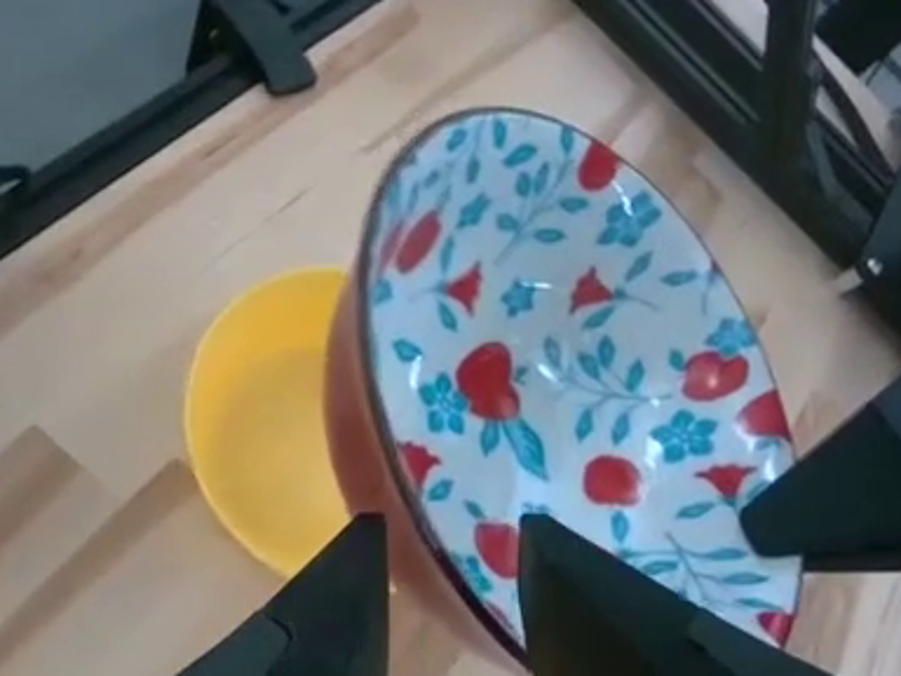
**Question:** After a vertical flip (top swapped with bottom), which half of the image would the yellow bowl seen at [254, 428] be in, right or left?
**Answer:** Left

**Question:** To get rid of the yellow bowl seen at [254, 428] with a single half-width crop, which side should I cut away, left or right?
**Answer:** Left

